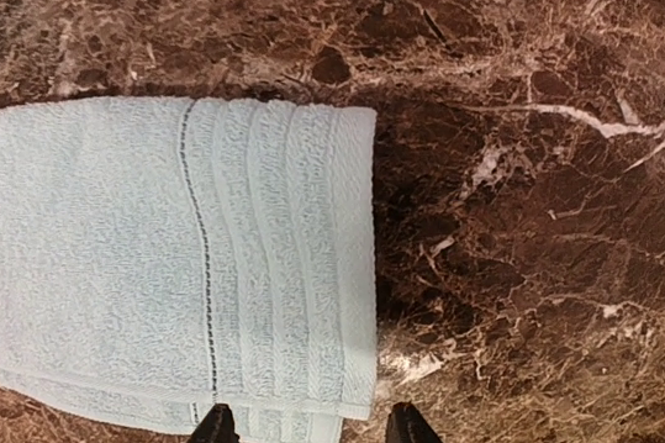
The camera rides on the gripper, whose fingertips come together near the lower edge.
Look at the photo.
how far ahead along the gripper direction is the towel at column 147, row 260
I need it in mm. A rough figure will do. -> 88
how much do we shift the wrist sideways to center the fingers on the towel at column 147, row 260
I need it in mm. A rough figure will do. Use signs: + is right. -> -73
